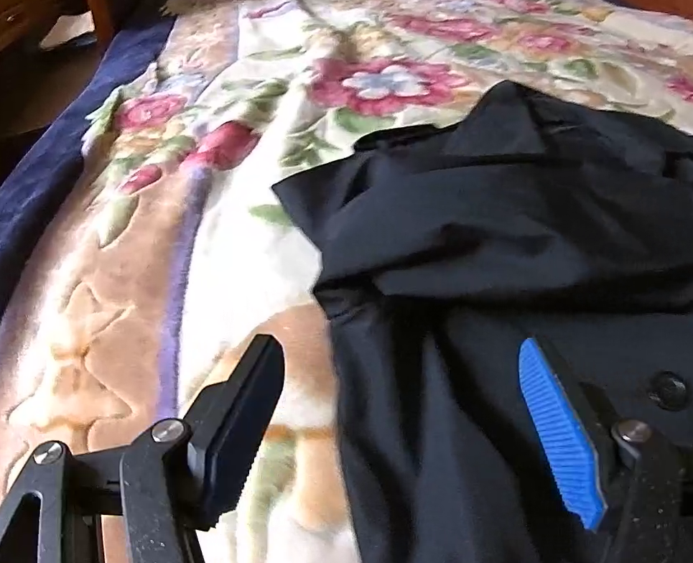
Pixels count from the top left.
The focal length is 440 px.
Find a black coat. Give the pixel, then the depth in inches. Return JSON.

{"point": [592, 328], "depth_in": 8.7}

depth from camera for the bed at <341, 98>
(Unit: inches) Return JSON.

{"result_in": 18.3}

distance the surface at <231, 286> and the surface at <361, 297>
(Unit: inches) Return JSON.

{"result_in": 4.0}

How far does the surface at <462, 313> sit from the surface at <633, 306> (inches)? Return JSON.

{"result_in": 4.1}

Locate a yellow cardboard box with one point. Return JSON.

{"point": null}

